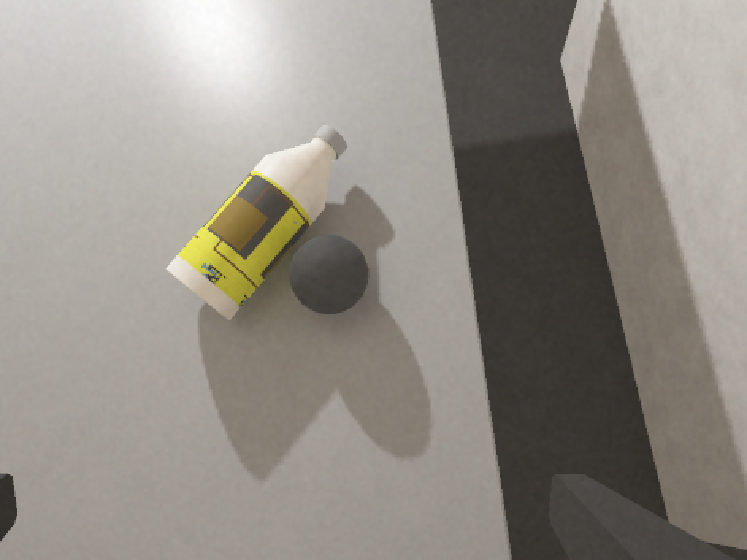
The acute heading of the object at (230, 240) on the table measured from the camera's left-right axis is 52 degrees.
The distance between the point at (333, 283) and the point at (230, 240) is 4 inches.
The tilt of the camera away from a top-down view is 22 degrees.
